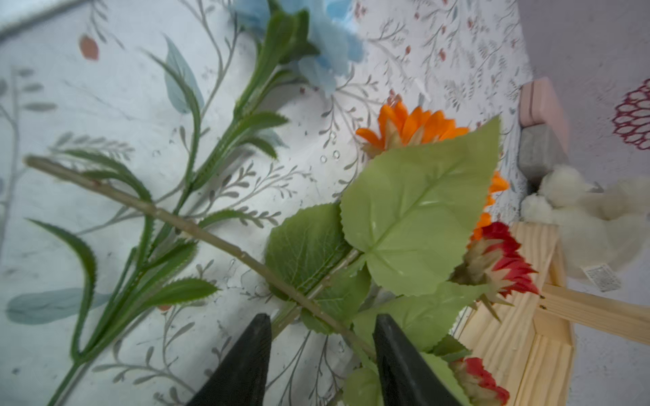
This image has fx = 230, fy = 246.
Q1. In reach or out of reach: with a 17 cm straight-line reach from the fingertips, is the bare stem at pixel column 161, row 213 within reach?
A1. Yes.

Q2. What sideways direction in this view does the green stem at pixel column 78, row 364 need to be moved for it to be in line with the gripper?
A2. Right.

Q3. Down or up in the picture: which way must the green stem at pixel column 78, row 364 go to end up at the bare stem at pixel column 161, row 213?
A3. Up.

